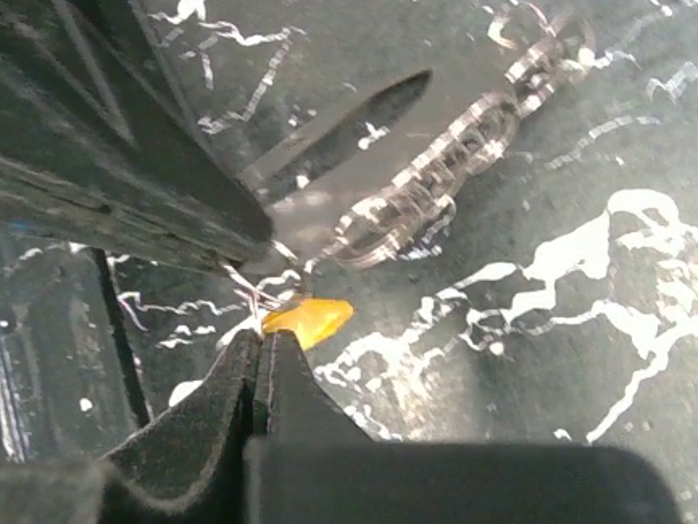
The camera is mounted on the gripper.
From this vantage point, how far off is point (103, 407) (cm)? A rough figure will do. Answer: 30 cm.
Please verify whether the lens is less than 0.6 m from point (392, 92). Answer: Yes.
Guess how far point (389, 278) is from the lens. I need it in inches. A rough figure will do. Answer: 10 in.
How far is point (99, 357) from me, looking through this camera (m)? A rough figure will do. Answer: 0.30 m.
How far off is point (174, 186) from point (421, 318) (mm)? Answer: 150 mm.
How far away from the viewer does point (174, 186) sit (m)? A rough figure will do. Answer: 0.12 m.
